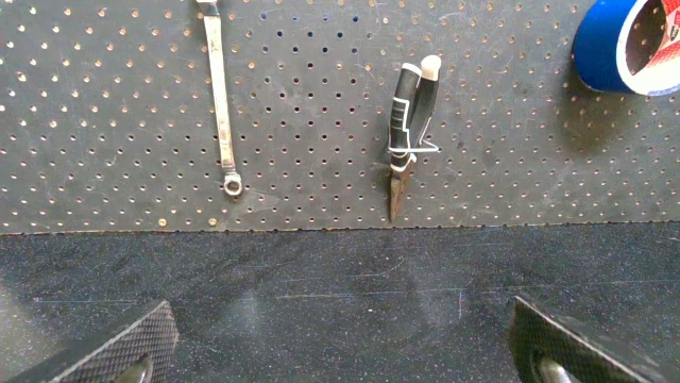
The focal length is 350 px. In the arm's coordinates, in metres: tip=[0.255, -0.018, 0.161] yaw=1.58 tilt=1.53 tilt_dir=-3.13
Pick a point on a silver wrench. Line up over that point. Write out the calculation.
Silver wrench: at (221, 101)
Going straight down, the gripper lands: below the image
Error right in the image ≈ -0.116 m
Error up in the image ≈ 0.238 m
Image right, in the arm's axes = (cos(yaw), sin(yaw)) = (cos(1.58), sin(1.58)) = (-0.009, 1.000)
Image up, in the arm's axes = (-sin(yaw), cos(yaw)) = (-1.000, -0.009)
Move = error right · image right + error up · image up = -0.116 · (-0.009, 1.000) + 0.238 · (-1.000, -0.009) = (-0.237, -0.118) m
Target = tip + move = (0.255, -0.018) + (-0.237, -0.118) = (0.018, -0.136) m
Distance to move = √((-0.237)² + (-0.118)²) = 0.265 m
Lined up to begin with (within 0.02 m)? 0.265 ≥ 0.02, so no
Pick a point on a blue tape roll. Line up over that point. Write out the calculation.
Blue tape roll: at (619, 45)
Going straight down, the gripper lands: below the image
Error right in the image ≈ 0.214 m
Error up in the image ≈ 0.247 m
Image right, in the arm's axes = (cos(yaw), sin(yaw)) = (cos(1.58), sin(1.58)) = (-0.009, 1.000)
Image up, in the arm's axes = (-sin(yaw), cos(yaw)) = (-1.000, -0.009)
Move = error right · image right + error up · image up = 0.214 · (-0.009, 1.000) + 0.247 · (-1.000, -0.009) = (-0.249, 0.212) m
Target = tip + move = (0.255, -0.018) + (-0.249, 0.212) = (0.006, 0.194) m
Distance to move = √((-0.249)² + 0.212²) = 0.327 m
Lined up to begin with (within 0.02 m)? 0.327 ≥ 0.02, so no
